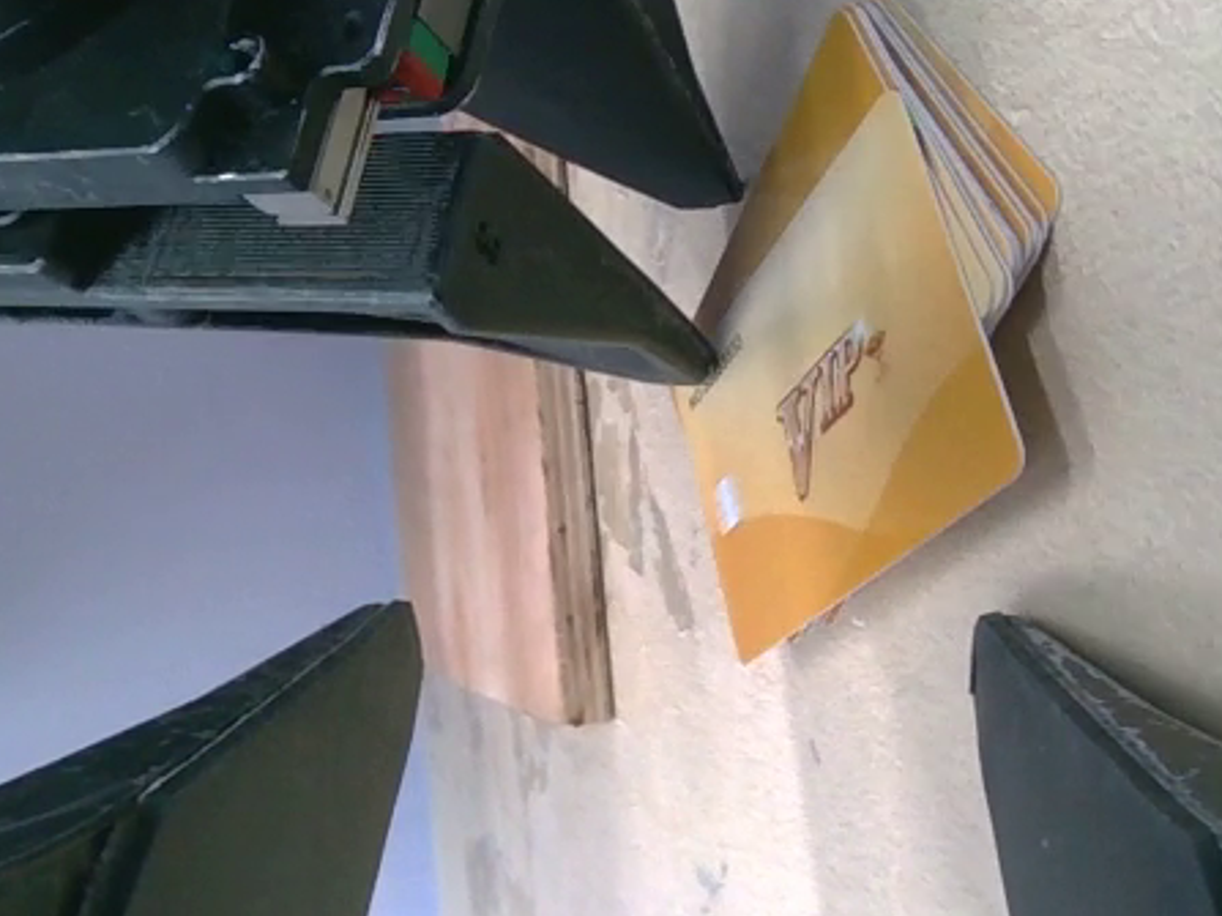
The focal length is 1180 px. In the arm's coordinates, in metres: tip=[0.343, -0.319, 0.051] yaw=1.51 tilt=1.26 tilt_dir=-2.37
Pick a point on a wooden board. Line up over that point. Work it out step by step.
Wooden board: at (493, 425)
Spot straight below the gripper: (944, 610)
Gap right in the image: about -0.193 m
Gap up in the image: about 0.004 m
Image right, in the arm's axes = (cos(yaw), sin(yaw)) = (cos(1.51), sin(1.51)) = (0.061, 0.998)
Image up, in the arm's axes = (-sin(yaw), cos(yaw)) = (-0.998, 0.061)
Move = gap right * image right + gap up * image up = -0.193 * (0.061, 0.998) + 0.004 * (-0.998, 0.061) = (-0.016, -0.192) m
New position = tip + move = (0.343, -0.319) + (-0.016, -0.192) = (0.327, -0.511) m
Length of the move = sqrt((-0.016)^2 + (-0.192)^2) = 0.193 m
Lined up to begin with (within 0.02 m)? 0.193 >= 0.02, so no
